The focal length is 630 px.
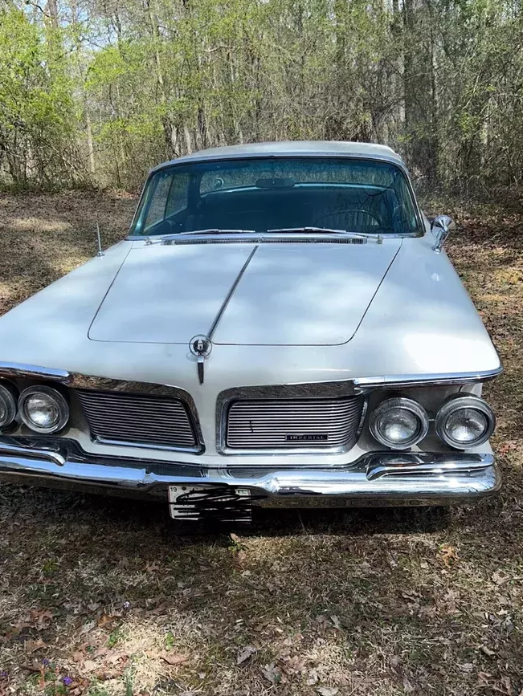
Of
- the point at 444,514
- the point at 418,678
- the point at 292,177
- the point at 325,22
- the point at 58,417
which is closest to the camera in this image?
the point at 418,678

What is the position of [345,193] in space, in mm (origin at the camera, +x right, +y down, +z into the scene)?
(501, -919, 3825)

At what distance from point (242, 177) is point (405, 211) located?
1.00 meters

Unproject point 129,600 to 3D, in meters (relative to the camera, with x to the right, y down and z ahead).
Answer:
(-0.54, 1.04, 2.50)

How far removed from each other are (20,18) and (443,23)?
8.81 meters

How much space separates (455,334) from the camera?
2495 mm

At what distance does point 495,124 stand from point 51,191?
9.20m

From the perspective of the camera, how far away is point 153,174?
4.13 m

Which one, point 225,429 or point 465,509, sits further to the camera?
point 465,509

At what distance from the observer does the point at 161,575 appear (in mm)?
2640

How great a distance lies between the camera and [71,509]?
3.09 meters

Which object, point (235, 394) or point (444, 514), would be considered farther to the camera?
point (444, 514)

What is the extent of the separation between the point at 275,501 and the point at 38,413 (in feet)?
3.43

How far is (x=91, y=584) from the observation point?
2.59 metres

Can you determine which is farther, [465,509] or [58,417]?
[465,509]

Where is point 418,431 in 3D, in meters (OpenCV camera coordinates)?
(0.60, 0.32, 2.41)

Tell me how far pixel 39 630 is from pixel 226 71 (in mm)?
14826

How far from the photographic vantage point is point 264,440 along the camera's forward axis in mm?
2442

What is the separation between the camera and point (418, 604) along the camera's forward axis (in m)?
2.49

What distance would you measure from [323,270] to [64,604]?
1881 millimetres

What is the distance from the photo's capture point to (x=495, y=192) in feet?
34.7

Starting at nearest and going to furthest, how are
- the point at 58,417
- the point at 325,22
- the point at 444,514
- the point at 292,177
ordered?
the point at 58,417 → the point at 444,514 → the point at 292,177 → the point at 325,22

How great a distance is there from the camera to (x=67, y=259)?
8.23m
